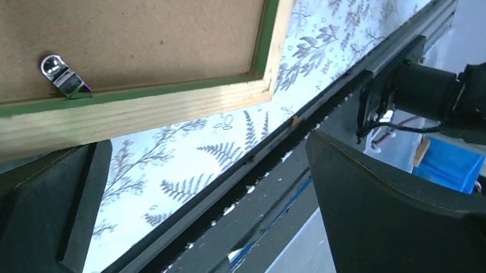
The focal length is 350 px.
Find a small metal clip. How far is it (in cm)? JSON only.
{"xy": [56, 70], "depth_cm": 12.6}
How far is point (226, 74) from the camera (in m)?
0.200
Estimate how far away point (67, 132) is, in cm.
13.0
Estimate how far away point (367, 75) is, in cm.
38.4
